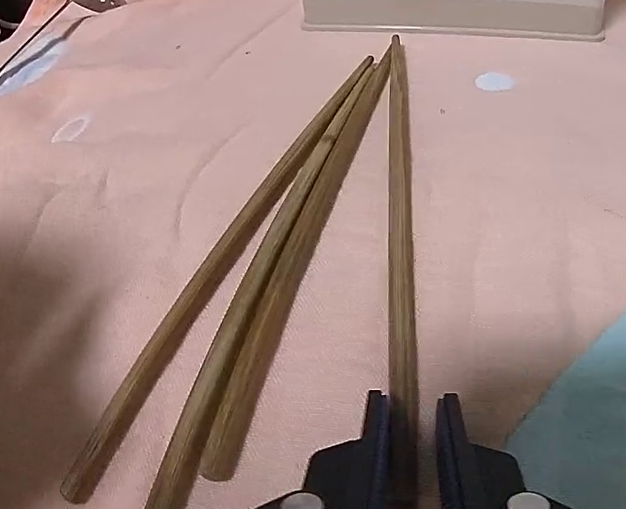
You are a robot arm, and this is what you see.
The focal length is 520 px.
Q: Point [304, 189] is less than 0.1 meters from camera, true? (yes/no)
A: No
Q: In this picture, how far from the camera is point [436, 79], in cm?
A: 24.4
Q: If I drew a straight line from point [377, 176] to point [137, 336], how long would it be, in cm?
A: 10.5
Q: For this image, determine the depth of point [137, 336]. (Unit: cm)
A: 16.2
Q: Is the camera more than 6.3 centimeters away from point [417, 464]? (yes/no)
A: Yes
